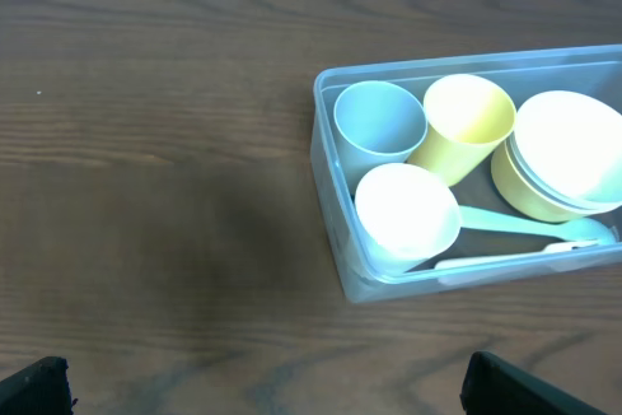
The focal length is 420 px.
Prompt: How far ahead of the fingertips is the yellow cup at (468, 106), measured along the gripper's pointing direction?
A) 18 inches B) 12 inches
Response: B)

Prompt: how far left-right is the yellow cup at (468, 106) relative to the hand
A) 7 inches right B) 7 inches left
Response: A)

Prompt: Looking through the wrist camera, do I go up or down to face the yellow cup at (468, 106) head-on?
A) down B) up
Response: B)

